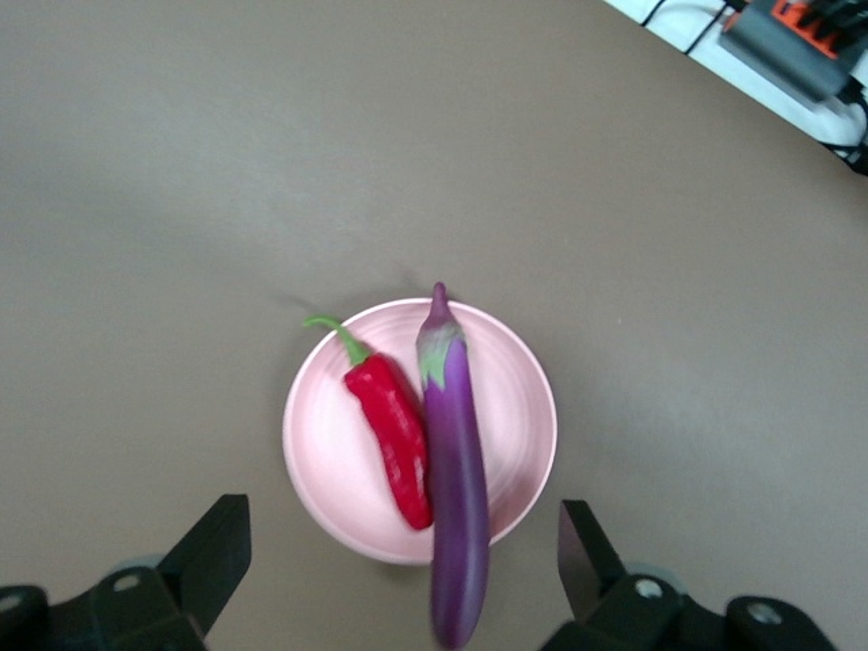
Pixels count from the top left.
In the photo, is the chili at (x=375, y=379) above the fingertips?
Yes.
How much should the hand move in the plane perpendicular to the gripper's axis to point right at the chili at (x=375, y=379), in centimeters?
Translate 3.4 centimeters to the left and 1.2 centimeters up.
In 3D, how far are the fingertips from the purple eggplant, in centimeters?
approx 18.8 centimeters
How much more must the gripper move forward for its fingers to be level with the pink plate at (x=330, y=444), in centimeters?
23.1 centimeters ahead.
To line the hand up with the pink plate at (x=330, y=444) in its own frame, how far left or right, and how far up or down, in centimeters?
To center the pink plate at (x=330, y=444) on the tool axis, the gripper moves 7.2 centimeters to the left and 4.4 centimeters down.
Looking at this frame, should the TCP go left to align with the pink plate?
yes
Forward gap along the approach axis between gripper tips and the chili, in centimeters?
Approximately 20.1 centimeters.
